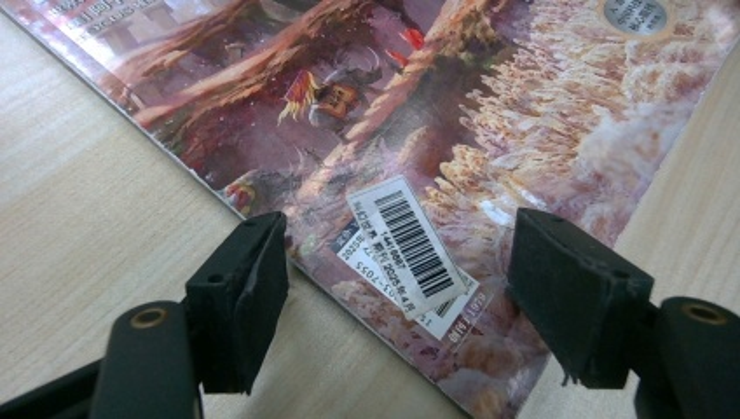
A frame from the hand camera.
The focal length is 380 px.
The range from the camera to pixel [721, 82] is 15 centimeters.
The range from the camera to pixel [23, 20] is 14 centimeters.
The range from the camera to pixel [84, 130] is 12 centimeters.
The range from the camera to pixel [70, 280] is 10 centimeters.
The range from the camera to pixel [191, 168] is 12 centimeters.
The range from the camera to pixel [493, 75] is 14 centimeters.
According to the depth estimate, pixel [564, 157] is 13 centimeters from the camera.
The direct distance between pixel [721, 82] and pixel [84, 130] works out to 23 centimeters.
